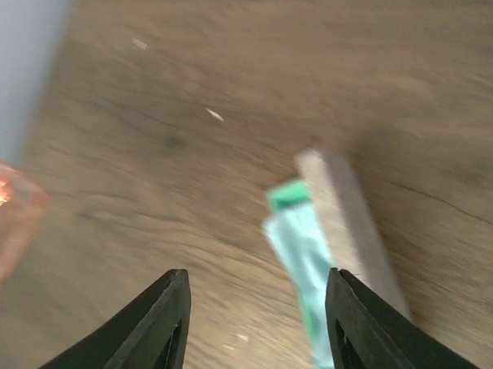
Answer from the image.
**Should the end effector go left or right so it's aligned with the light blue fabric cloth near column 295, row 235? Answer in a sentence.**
The side of the gripper that the light blue fabric cloth is on is the right.

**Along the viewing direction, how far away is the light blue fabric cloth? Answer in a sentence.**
The photo places the light blue fabric cloth at a depth of 28.0 centimeters.

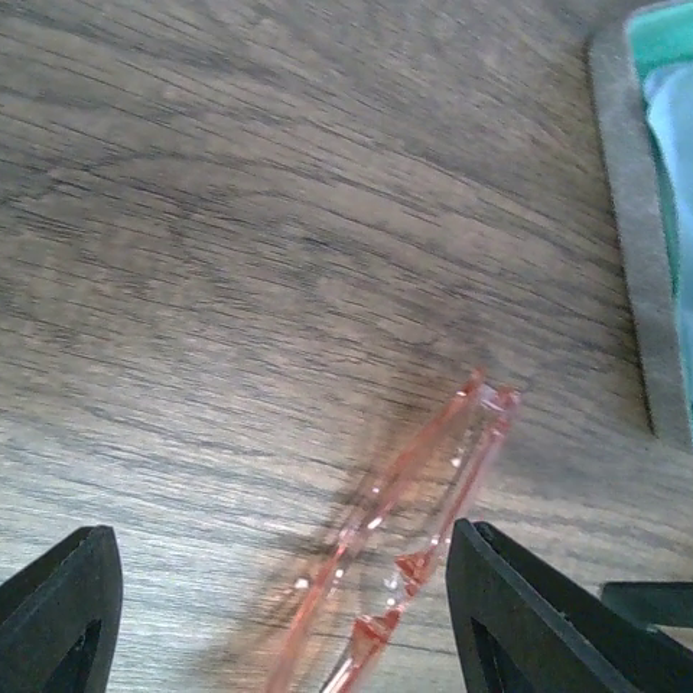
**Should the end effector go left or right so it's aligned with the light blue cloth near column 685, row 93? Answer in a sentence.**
The side of the gripper that the light blue cloth is on is the right.

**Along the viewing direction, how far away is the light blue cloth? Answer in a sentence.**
The photo places the light blue cloth at a depth of 18.2 centimeters.

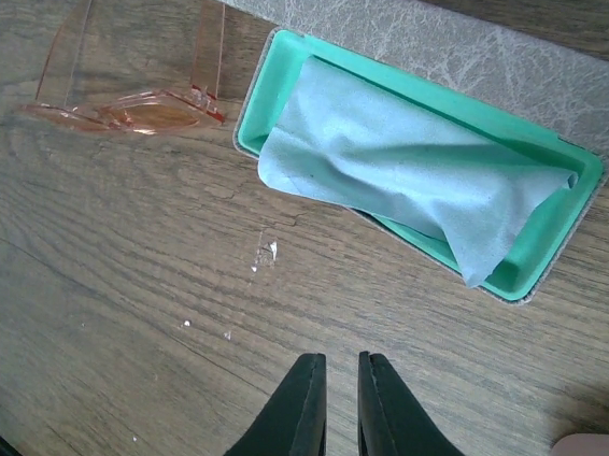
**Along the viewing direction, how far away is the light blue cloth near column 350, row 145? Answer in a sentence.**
The photo places the light blue cloth at a depth of 20.1 centimeters.

